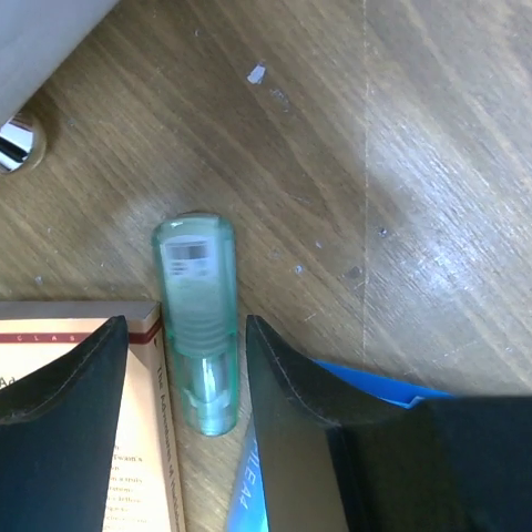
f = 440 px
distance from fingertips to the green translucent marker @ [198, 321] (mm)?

5 mm.

